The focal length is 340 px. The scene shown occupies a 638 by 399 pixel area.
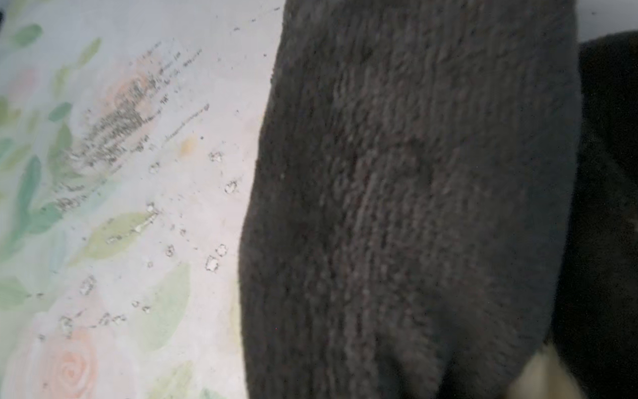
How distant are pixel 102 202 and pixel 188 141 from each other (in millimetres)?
75

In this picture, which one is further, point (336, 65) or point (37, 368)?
point (37, 368)

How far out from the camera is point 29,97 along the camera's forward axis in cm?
31.6

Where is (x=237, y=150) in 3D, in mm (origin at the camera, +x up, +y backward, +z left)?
(26, -201, 48)

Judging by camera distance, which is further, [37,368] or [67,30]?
[67,30]

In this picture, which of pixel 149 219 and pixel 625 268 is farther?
pixel 149 219

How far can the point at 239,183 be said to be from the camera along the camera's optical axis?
19.2 cm

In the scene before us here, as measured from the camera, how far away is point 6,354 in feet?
0.719

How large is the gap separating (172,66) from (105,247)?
126 mm

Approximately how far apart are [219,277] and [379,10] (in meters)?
0.145

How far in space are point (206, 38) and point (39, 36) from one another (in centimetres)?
22.6

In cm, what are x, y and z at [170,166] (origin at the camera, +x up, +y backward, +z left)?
(1.9, -21.8, 9.4)

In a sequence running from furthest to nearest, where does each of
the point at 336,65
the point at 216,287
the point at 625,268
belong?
the point at 216,287, the point at 625,268, the point at 336,65

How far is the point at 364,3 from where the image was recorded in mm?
71

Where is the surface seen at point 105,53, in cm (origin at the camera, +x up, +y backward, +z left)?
(11.2, -29.0, 17.7)

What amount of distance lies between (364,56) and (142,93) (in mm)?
235

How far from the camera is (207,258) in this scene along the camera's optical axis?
0.184 metres

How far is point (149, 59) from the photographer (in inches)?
10.40

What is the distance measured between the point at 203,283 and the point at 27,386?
0.134 m

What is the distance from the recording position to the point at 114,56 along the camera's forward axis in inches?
11.17

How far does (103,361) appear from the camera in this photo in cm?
18.8

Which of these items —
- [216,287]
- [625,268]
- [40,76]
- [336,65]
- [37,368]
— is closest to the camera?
[336,65]

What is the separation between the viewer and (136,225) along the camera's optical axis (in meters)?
0.212
